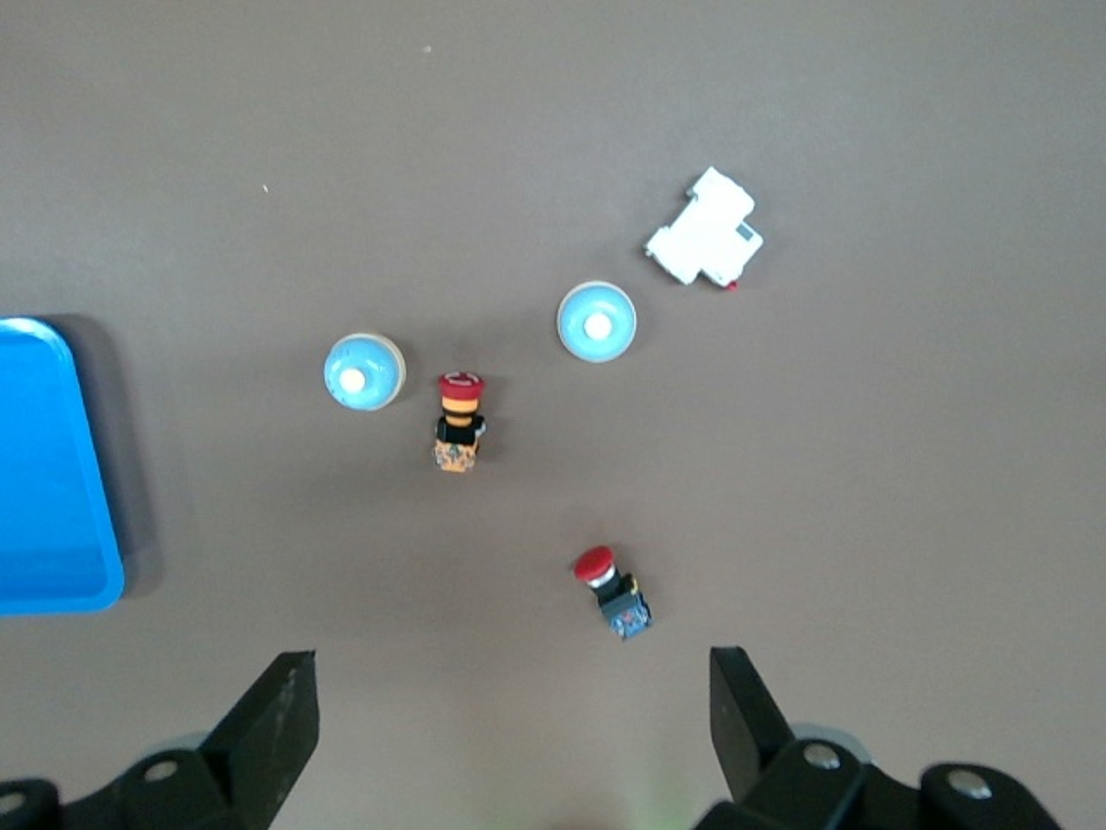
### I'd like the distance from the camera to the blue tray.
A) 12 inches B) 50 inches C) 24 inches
C) 24 inches

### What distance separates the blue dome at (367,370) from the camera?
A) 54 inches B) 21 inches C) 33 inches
B) 21 inches

